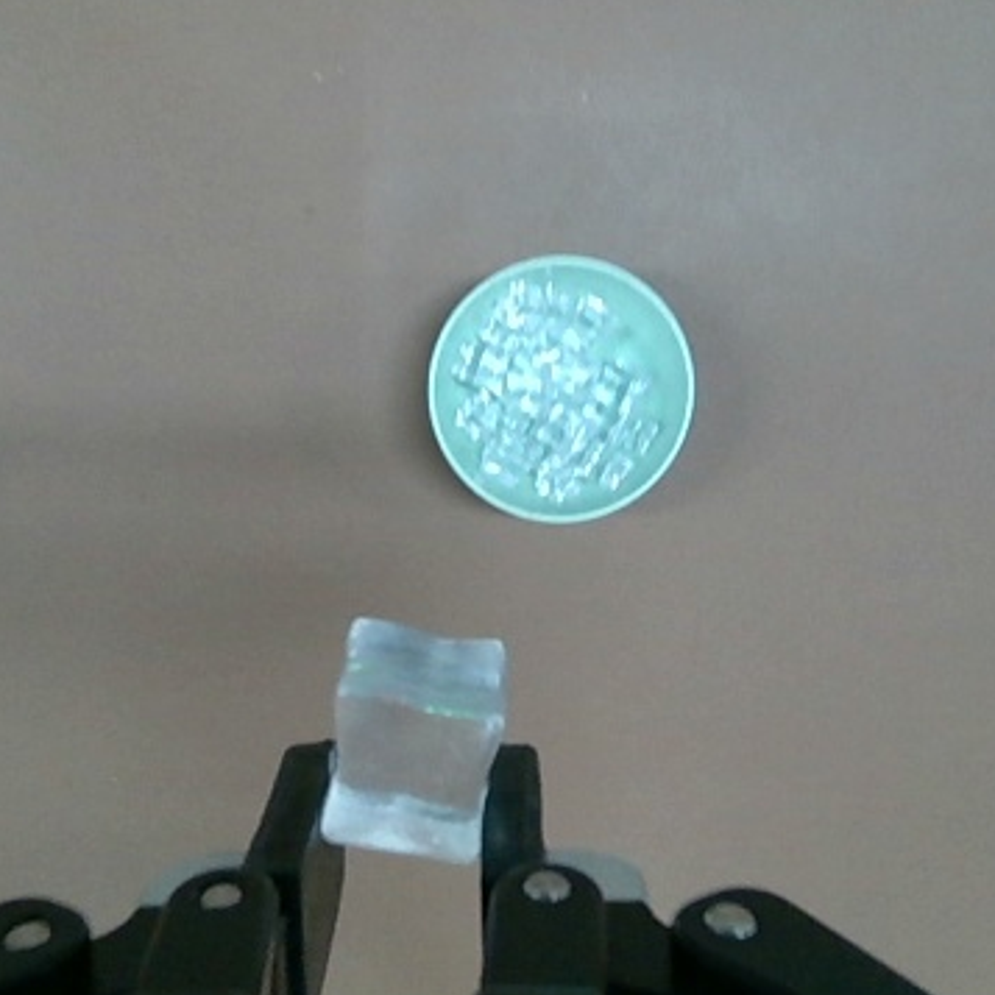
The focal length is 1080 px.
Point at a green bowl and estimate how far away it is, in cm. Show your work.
Pixel: (564, 377)
Edges: (427, 390), (692, 390)
Size in pixels = 692 - 427 = 265 px
Physical size ≈ 13.6 cm
Distance from the camera = focal length * physical size / size in pixels = 1080 * 13.6 / 265 = 55.4 cm
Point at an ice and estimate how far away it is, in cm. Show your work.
Pixel: (422, 698)
Edges: (398, 850), (432, 635)
Size in pixels = sqrt((432 - 398)^2 + (850 - 635)^2) = 218 px
Physical size ≈ 3.0 cm
Distance from the camera = focal length * physical size / size in pixels = 1080 * 3.0 / 218 = 14.9 cm
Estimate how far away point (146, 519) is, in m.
0.607
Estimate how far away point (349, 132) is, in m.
0.579
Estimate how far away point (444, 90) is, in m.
0.576
